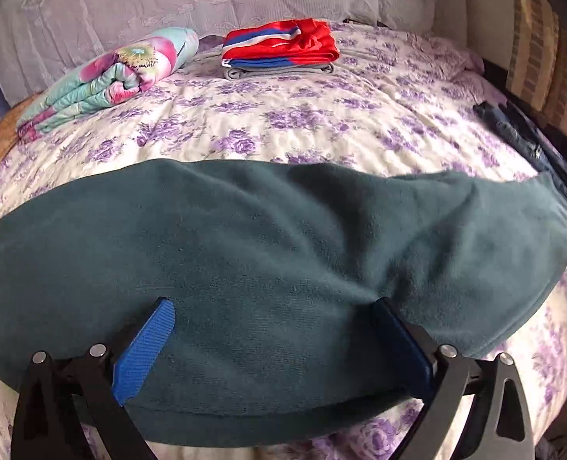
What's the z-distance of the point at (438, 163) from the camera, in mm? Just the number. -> 189
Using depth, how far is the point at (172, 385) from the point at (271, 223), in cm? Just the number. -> 9.0
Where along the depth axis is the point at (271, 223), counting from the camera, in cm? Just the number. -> 12.2
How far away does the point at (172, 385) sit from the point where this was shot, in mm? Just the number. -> 73
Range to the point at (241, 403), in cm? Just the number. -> 7.2
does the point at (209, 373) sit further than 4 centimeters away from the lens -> yep
